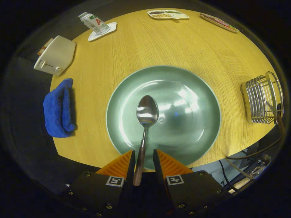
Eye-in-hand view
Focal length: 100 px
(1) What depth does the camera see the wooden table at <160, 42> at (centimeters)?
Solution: The depth is 19.6 cm.
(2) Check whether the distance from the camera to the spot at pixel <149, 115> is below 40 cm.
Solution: yes
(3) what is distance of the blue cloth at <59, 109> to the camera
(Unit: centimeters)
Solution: About 17.6 cm.
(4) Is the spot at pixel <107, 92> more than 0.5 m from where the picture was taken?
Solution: no
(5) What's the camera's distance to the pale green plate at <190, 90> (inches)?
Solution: It's roughly 6.3 in from the lens.
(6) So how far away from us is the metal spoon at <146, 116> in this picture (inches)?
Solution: 6.8 in.
